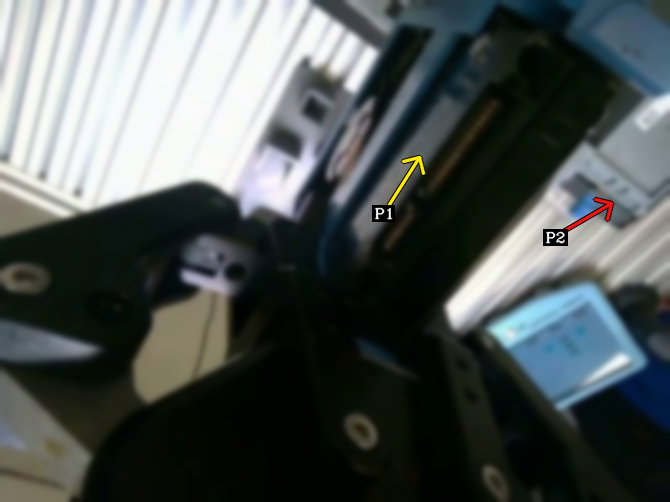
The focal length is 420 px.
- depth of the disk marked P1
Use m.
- 0.102 m
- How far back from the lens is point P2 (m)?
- 0.331 m
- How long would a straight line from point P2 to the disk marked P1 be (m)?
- 0.306 m
